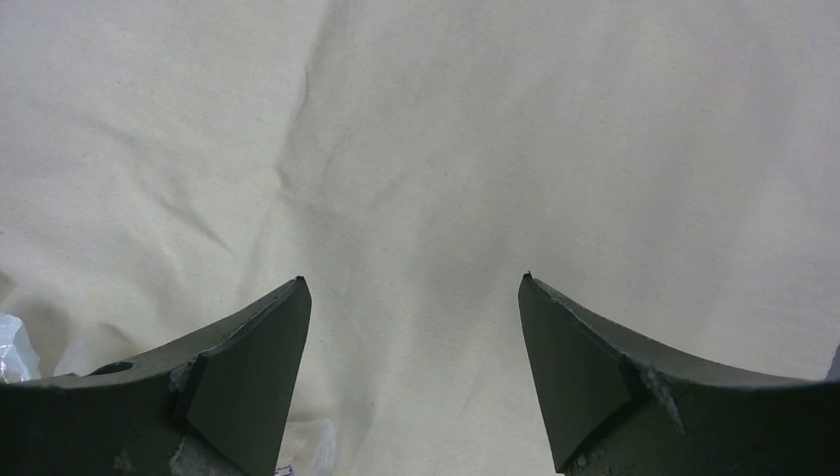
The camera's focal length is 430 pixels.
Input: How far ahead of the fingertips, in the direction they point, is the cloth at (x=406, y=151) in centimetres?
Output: 9.5
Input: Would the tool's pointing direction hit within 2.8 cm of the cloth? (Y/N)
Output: Y
